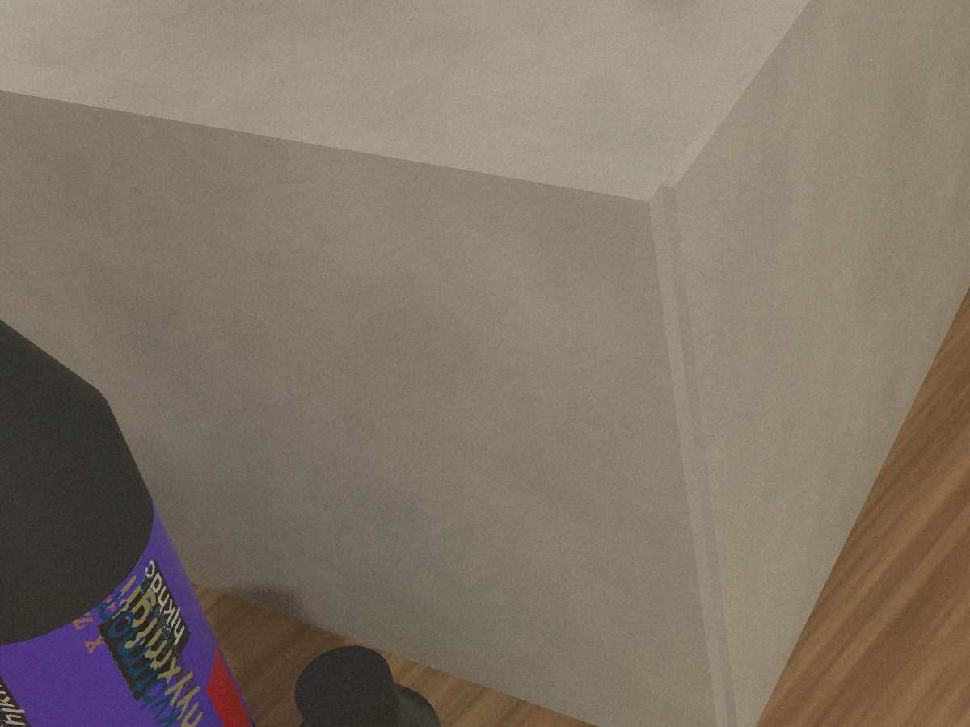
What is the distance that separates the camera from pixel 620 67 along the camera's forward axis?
429mm

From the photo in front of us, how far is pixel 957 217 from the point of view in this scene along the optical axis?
0.65m

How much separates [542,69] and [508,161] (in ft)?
0.15

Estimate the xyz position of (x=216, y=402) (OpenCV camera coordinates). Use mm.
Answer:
(-94, 14, 542)

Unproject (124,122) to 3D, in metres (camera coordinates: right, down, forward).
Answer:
(-0.108, -0.072, 0.462)

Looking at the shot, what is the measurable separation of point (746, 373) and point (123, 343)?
225mm

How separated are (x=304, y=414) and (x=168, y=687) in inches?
3.98

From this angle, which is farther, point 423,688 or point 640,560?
point 423,688

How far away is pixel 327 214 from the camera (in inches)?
17.44

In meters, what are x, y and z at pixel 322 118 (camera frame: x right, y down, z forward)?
(-0.046, -0.069, 0.435)

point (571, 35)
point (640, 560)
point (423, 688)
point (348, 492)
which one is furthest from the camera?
point (423, 688)

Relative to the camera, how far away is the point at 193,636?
482 millimetres

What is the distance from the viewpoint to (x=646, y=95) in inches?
16.35

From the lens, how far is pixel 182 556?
0.64 meters

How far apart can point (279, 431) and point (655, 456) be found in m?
0.15

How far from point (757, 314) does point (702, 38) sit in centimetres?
8.2

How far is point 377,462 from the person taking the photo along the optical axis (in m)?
0.52

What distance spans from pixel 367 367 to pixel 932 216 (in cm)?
25.9

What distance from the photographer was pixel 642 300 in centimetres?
40.2

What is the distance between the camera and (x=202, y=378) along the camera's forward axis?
1.758 feet

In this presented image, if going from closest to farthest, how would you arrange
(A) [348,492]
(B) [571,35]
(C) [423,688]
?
(B) [571,35]
(A) [348,492]
(C) [423,688]

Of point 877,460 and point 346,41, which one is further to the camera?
point 877,460
